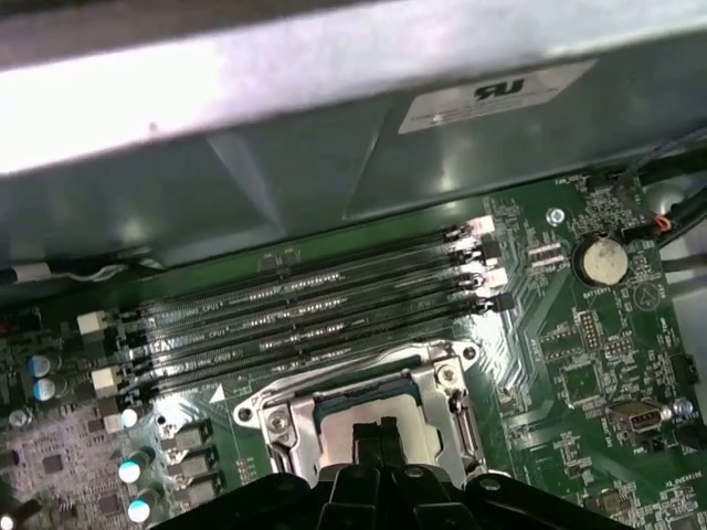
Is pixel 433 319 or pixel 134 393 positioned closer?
pixel 134 393

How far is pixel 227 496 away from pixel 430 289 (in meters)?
0.109

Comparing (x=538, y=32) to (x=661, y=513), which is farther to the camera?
(x=661, y=513)

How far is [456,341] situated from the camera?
0.595 feet

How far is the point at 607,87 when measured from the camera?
0.082 m

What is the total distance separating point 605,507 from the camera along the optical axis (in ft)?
0.608

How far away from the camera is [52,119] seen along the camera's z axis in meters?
0.029

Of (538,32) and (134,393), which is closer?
(538,32)

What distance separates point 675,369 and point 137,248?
0.727 feet

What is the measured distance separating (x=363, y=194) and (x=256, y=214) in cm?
3.1

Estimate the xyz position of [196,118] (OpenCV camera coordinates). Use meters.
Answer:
(-0.011, -0.010, 0.030)

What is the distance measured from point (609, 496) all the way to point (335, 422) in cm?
12.4

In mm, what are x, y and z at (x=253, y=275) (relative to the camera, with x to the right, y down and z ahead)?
(-39, 2, 175)

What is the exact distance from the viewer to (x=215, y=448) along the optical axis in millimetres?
172

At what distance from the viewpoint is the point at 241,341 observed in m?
0.174

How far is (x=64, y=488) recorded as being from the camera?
16.6cm

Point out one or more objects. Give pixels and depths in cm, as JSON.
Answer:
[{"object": "round coin-cell battery", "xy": [599, 260], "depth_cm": 18.3}, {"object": "green motherboard", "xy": [574, 377], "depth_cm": 18.7}]

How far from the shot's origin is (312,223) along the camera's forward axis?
0.159m
